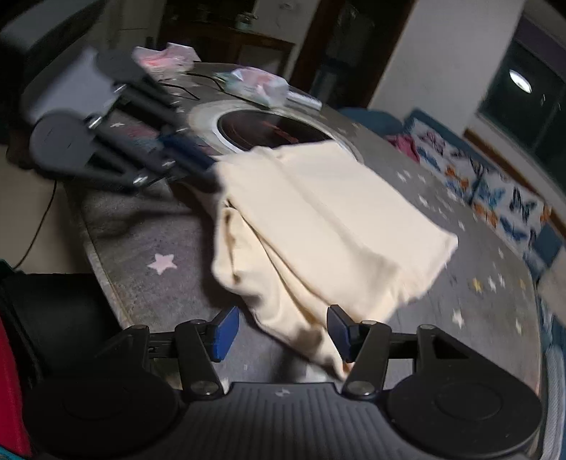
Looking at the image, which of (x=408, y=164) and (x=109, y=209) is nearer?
(x=109, y=209)

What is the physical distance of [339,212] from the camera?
1.016 feet

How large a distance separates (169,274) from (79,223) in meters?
0.109

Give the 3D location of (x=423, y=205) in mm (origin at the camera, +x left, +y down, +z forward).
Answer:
(-252, -48, 433)

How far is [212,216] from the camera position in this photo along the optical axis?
0.792ft

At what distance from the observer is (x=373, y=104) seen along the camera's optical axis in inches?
77.01

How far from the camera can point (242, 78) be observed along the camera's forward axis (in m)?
0.519

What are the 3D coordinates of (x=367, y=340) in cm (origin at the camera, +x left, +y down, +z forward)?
(-2.7, 3.5, 7.8)

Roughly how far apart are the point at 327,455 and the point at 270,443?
1.1 centimetres

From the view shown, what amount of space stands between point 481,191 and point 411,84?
3.191 feet

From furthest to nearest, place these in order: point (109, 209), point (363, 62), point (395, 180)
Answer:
point (363, 62) > point (395, 180) > point (109, 209)

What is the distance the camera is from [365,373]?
59mm

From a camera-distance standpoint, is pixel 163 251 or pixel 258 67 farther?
pixel 258 67

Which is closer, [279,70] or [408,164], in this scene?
[408,164]

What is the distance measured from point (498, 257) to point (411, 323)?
0.382m

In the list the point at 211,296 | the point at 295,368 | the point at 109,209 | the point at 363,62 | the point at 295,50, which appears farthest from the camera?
the point at 363,62

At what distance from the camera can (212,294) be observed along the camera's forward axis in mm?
188

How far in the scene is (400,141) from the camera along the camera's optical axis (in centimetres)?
148.3

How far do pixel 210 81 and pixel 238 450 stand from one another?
2.372 feet

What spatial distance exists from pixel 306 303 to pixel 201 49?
277.9 centimetres

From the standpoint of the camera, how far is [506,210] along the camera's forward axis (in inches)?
51.95

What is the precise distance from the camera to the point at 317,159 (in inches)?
15.85

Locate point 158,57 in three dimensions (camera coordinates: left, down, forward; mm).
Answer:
(296, -419, 492)
